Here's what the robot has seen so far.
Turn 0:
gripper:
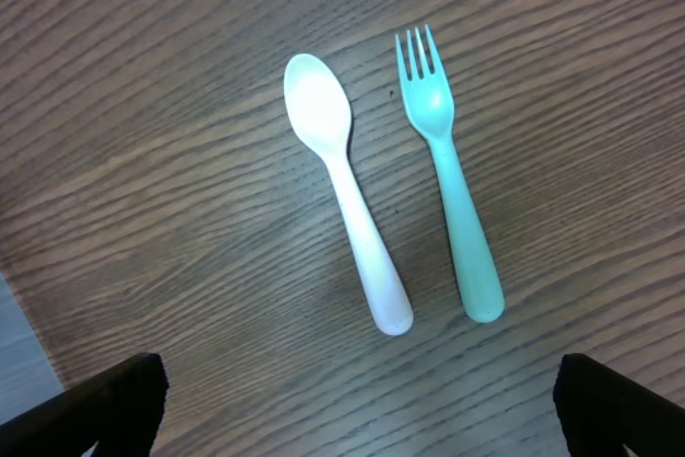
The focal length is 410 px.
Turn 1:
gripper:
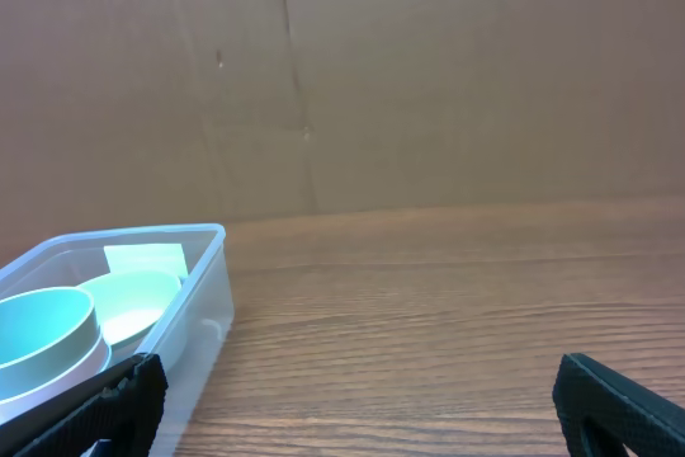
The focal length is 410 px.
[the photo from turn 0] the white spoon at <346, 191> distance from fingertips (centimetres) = 13.9
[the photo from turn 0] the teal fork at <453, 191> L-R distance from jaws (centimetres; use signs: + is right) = 5.2
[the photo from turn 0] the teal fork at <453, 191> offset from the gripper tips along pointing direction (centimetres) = 13.6
